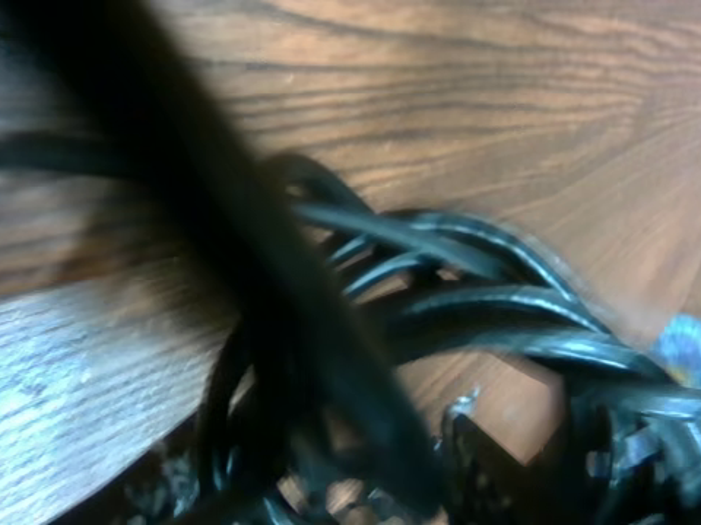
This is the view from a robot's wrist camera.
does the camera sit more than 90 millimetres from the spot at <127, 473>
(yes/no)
No.
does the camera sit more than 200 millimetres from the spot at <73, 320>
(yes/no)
No.
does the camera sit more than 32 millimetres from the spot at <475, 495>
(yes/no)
Yes.
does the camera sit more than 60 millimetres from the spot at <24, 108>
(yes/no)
Yes.
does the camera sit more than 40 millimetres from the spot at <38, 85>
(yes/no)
Yes.
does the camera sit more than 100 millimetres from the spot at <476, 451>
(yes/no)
No.
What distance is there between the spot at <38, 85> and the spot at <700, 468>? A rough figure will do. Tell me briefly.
Best guess: 148 millimetres.
